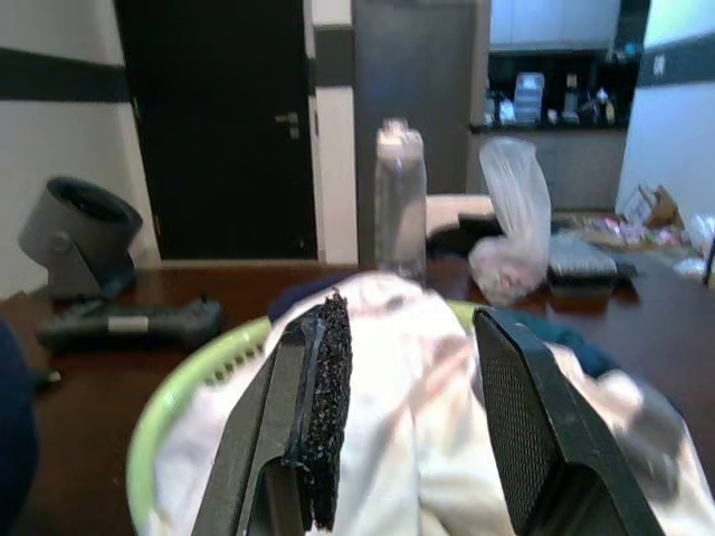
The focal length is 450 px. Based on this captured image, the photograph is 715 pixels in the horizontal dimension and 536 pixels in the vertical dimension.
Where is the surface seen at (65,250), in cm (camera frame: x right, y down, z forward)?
(-42.9, -1.8, 66.2)

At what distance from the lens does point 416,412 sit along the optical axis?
21.9 centimetres

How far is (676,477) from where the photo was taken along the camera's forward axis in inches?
8.26

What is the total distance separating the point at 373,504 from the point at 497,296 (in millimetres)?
533

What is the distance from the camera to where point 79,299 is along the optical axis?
27.82 inches

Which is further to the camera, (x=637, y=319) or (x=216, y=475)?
(x=637, y=319)

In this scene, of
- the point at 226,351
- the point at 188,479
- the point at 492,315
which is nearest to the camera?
the point at 492,315

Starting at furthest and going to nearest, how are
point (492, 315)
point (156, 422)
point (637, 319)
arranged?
1. point (637, 319)
2. point (156, 422)
3. point (492, 315)

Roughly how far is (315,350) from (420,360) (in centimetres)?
17.4

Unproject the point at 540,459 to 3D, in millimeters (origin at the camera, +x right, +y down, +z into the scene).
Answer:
(29, 31, 72)

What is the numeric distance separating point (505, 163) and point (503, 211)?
0.073 metres

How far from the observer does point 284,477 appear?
2.70 inches

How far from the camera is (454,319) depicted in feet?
0.977

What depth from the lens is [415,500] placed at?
18.1cm

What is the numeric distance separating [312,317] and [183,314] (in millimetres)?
526

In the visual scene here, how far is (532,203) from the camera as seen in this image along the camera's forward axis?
68.1cm

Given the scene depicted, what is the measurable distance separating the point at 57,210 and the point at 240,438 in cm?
71.8

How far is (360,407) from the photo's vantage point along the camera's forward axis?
21.1 centimetres

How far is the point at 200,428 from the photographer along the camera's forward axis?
0.217 m

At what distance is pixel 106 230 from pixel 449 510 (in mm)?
671

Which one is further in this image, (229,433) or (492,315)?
(492,315)

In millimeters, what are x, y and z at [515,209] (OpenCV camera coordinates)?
(237, -82, 695)
